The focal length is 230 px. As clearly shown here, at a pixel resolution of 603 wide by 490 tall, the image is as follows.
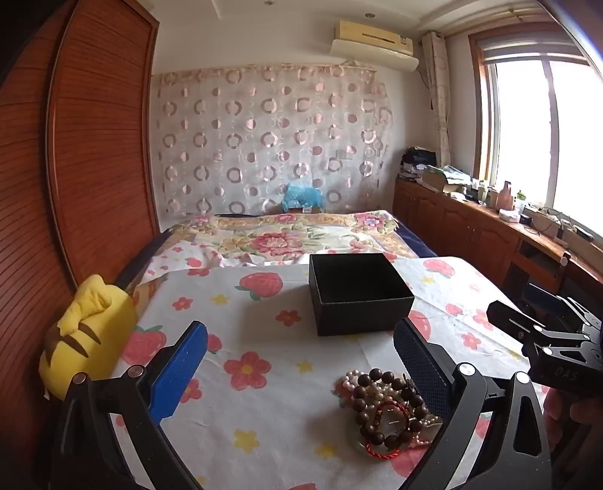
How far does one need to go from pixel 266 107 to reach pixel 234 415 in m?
2.17

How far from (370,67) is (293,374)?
8.254 ft

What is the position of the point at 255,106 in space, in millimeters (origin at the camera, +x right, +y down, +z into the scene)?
(-408, -1337, 1728)

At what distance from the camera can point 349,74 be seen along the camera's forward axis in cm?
166.0

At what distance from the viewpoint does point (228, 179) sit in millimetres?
1994

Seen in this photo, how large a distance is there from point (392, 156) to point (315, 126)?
33.04 inches

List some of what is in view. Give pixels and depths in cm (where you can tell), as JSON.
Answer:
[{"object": "empty black box", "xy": [358, 301]}, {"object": "bench", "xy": [263, 414], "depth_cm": 19.1}]

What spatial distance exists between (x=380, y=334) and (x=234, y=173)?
2029 mm

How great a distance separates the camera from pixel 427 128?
6.284ft

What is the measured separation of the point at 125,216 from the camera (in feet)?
2.80

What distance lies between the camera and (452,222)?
1.46 meters

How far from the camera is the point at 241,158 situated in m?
1.93

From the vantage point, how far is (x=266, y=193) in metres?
2.12

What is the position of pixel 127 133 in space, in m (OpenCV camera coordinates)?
(-0.839, -0.595, 0.769)

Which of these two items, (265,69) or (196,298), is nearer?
(196,298)

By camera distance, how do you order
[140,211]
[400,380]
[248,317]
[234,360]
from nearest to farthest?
[400,380]
[234,360]
[248,317]
[140,211]

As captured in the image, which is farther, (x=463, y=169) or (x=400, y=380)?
(x=463, y=169)

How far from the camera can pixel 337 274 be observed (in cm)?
38.6
